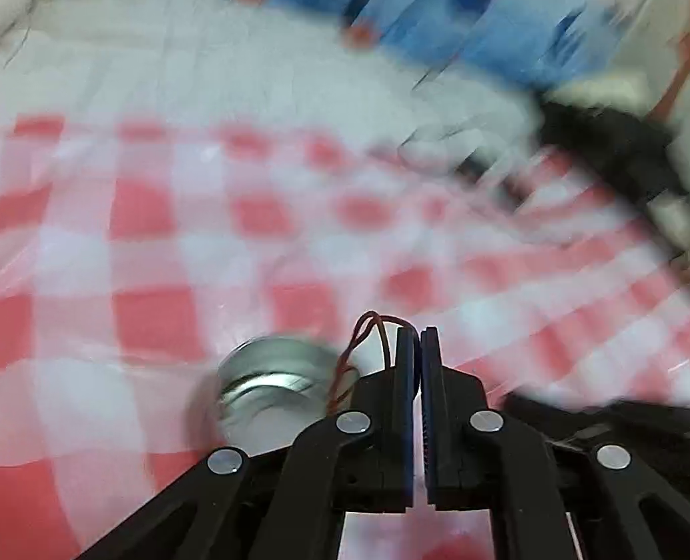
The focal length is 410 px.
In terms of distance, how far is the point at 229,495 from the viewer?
0.207 feet

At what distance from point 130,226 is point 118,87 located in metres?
0.266

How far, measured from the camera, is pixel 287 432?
23.6cm

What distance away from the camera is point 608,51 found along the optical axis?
1027mm

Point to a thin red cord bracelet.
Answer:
(369, 337)

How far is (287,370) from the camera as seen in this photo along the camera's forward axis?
9.74 inches

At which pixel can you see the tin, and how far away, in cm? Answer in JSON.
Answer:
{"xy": [272, 383], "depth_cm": 24.6}

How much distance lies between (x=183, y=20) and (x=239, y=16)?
13.7cm

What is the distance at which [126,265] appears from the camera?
260 mm

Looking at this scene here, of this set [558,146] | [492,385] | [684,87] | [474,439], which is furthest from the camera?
[684,87]

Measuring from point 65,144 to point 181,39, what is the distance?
348 mm

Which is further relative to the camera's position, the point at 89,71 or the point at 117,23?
the point at 117,23

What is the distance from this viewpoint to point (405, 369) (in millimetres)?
102

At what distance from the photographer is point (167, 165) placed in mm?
330

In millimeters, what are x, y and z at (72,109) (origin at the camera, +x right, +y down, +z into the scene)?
(-315, -175, 357)

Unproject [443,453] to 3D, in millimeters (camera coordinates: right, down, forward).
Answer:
(18, 35, 74)

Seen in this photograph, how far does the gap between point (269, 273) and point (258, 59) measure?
426 mm

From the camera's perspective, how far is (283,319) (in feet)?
0.956

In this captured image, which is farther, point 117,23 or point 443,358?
point 117,23
